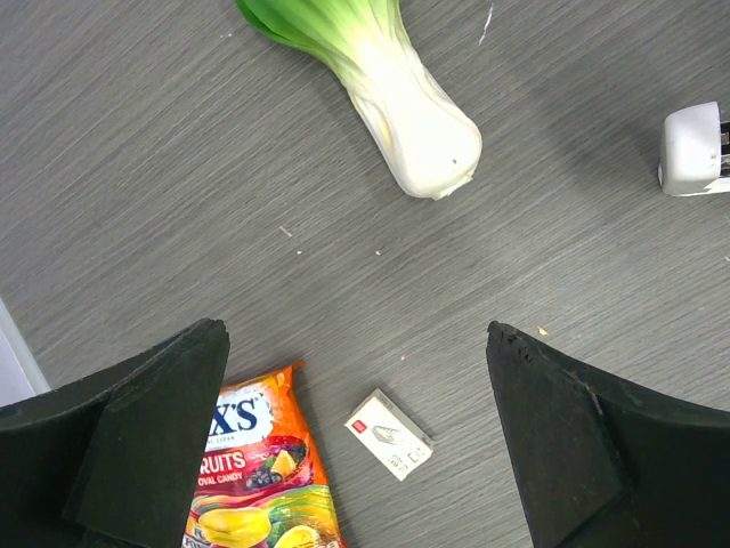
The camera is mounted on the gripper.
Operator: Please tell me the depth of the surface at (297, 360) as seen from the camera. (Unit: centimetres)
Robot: The range from the camera to the surface at (297, 360) is 32.0 centimetres.
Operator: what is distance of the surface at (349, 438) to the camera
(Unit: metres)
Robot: From the lens, the surface at (349, 438) is about 0.316 metres away.
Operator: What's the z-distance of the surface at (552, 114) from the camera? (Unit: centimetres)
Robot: The distance from the camera to the surface at (552, 114) is 27.5 centimetres.
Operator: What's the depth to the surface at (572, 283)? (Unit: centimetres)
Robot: The surface at (572, 283) appears at a camera distance of 27.9 centimetres.
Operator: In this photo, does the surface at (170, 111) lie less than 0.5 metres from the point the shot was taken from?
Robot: Yes
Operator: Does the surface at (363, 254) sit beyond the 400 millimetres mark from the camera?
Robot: No
